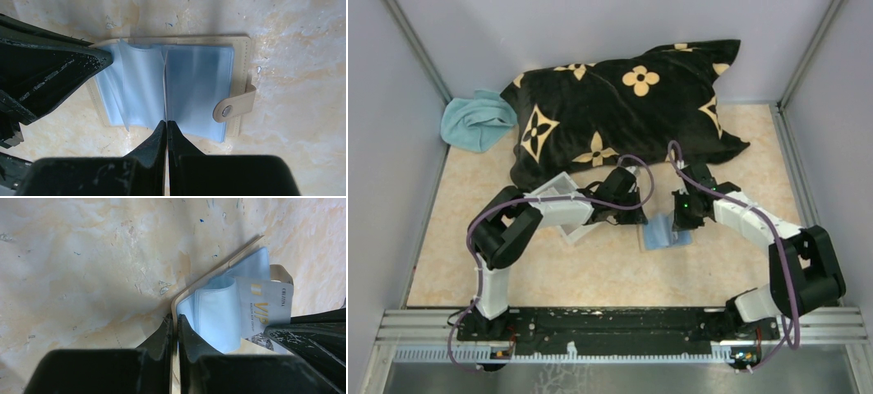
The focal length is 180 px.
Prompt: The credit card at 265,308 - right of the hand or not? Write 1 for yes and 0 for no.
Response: 1

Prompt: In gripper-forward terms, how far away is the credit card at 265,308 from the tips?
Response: 1.1cm

